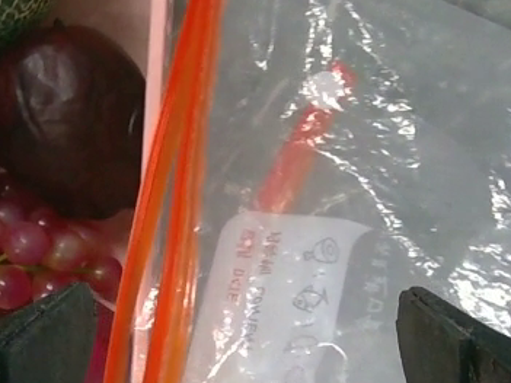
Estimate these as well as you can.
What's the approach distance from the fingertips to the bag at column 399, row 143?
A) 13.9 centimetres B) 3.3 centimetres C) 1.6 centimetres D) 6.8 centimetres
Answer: A
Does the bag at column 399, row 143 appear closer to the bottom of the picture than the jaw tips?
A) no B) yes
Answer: A
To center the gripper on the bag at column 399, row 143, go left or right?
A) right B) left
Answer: A
